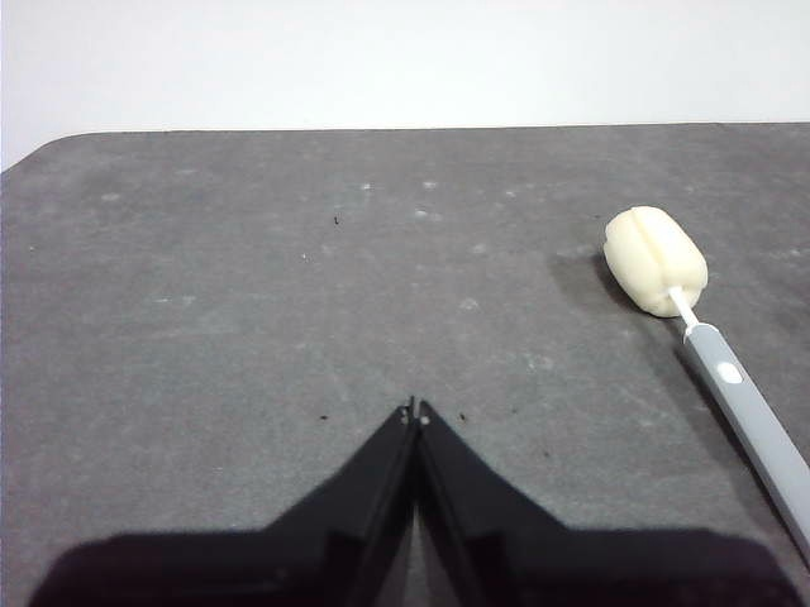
Counting pixel rows from the top of the image, which of the grey handle or the sponge has the lower row index?
Answer: the sponge
If this picture were rotated 90 degrees counterclockwise, which of the sponge or the grey handle would be further left?
Answer: the sponge
Would sliding the sponge a little rightward in the image bring it nearer to the grey handle?
Answer: yes
For someone standing across from the camera and looking straight back at it, is the grey handle to the left or right of the sponge?
Answer: left
